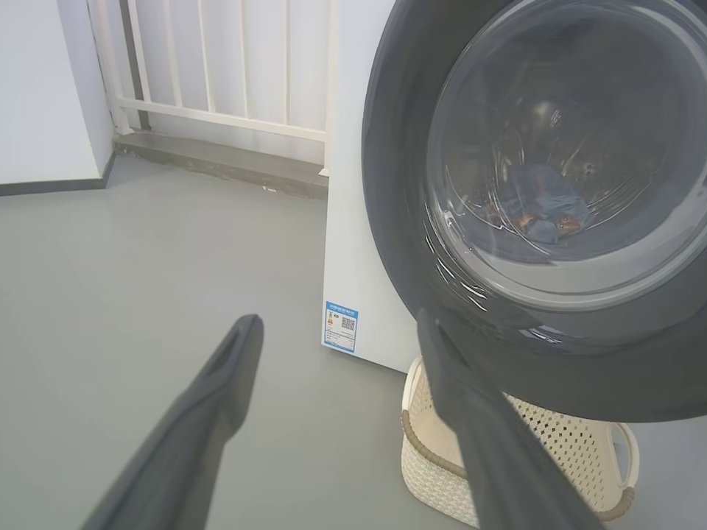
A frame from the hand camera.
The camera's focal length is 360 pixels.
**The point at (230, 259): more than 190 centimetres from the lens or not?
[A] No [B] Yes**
[A]

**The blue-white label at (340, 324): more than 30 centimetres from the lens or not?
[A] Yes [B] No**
[A]

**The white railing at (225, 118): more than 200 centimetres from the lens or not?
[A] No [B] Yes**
[A]

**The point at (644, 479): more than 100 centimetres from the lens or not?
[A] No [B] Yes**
[A]

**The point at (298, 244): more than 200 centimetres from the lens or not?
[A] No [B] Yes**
[A]

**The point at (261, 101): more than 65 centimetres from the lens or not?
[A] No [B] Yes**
[B]

